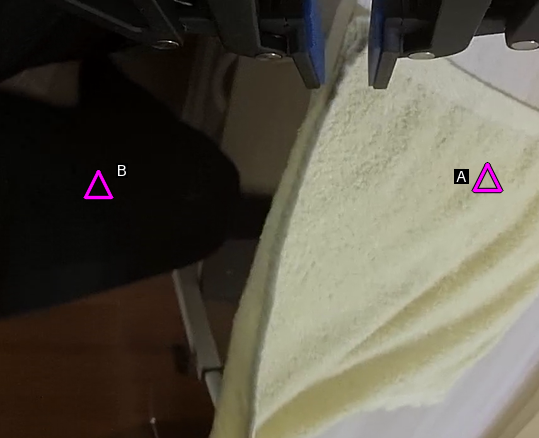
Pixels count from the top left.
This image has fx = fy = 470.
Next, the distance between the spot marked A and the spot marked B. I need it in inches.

About 11.0 in, straight-line.

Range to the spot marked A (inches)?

The spot marked A sits about 9.3 in away.

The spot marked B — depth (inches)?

14.0 in, roughly.

